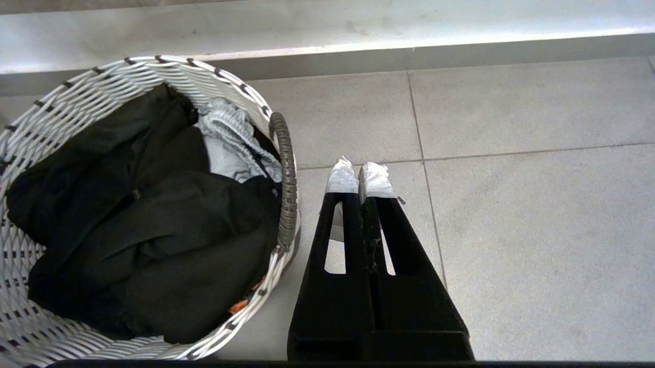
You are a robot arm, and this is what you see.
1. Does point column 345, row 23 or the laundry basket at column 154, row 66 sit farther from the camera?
Point column 345, row 23 is farther.
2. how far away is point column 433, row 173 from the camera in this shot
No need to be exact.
Roughly 77 cm.
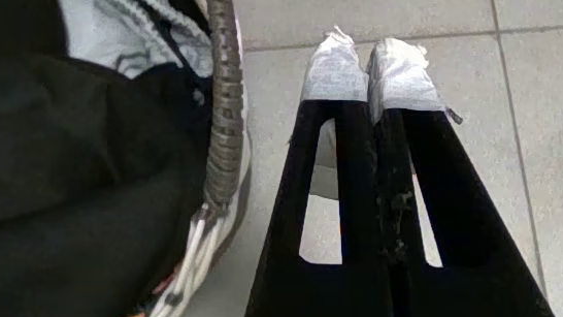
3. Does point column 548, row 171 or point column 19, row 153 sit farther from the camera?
Point column 548, row 171 is farther.
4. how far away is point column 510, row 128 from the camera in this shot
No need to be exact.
Roughly 73 cm.
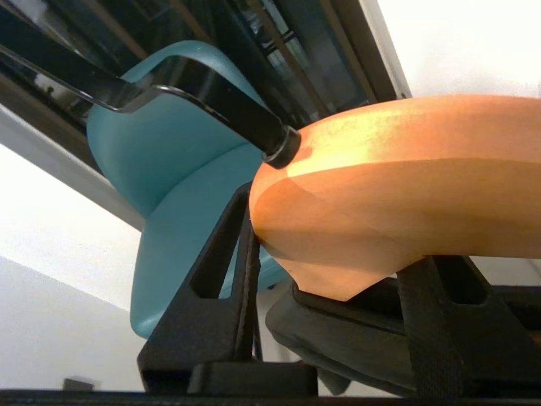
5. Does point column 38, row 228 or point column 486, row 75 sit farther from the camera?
Point column 38, row 228 is farther.
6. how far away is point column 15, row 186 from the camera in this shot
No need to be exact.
Roughly 106 cm.
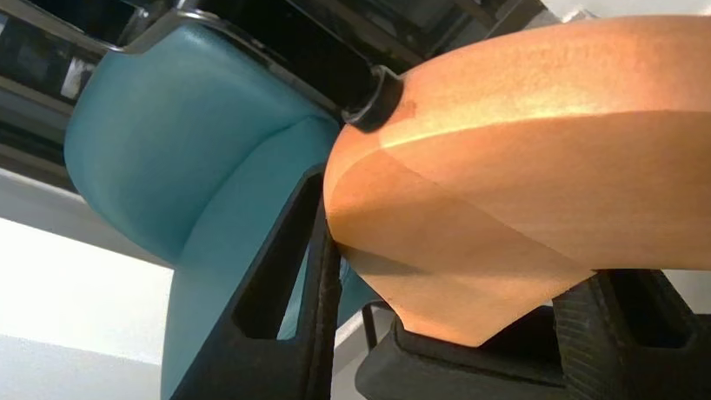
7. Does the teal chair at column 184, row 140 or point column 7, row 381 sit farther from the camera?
Point column 7, row 381 is farther.
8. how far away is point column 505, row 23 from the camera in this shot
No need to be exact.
Roughly 109 cm.
